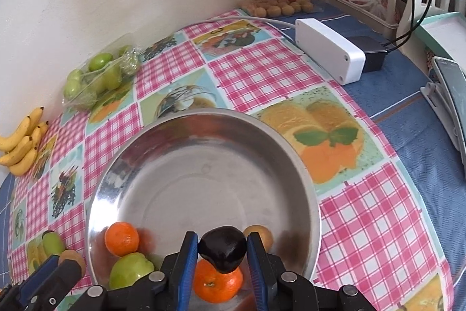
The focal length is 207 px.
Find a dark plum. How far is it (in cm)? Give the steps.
Pixel: (223, 248)
Endpoints: (208, 231), (241, 262)
Apparent size = sqrt((241 - 208)**2 + (262 - 231)**2) = 45 px
Real size ~ 2.7 cm
Distance from the camera = focal length * real size / apparent size = 207 * 2.7 / 45 = 12.4 cm
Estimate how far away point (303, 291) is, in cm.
6.9
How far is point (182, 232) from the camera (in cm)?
19.6
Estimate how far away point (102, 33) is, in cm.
31.1
